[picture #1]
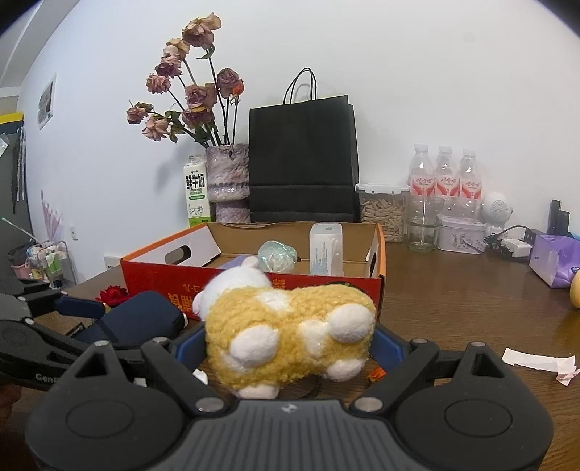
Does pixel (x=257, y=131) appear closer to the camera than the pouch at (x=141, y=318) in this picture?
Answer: No.
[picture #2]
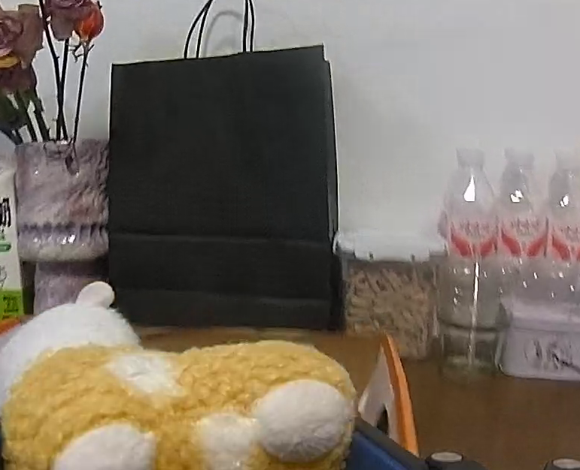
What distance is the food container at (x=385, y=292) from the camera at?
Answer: The depth is 57.9 cm.
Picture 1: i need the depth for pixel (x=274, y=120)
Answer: Maybe 57.5 cm.
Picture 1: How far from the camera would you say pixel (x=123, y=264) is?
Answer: 31.0 cm, roughly.
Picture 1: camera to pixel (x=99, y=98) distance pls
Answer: It's 88.3 cm away.
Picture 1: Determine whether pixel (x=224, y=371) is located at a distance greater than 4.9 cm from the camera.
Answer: Yes.
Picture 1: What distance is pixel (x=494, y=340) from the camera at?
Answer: Estimated at 21.8 cm.
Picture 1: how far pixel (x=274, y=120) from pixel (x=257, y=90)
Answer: About 18.5 cm apart.
